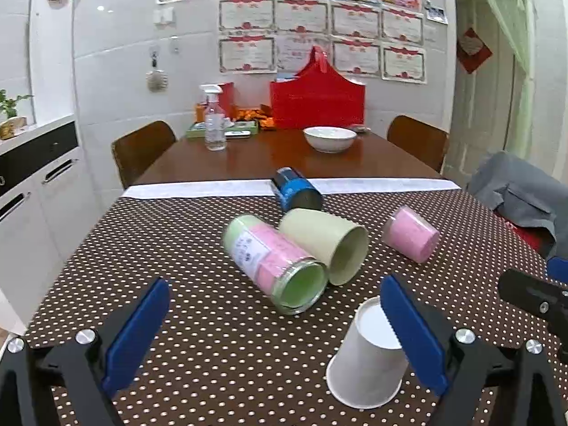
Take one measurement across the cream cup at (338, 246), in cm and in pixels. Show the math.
Actual size ≈ 11.2 cm
Edges: (302, 209), (359, 268)
Size in the image = √((359 − 302)² + (268 − 209)²) = 82 px
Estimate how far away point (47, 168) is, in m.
1.013
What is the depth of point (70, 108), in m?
1.207
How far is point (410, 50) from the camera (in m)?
1.219
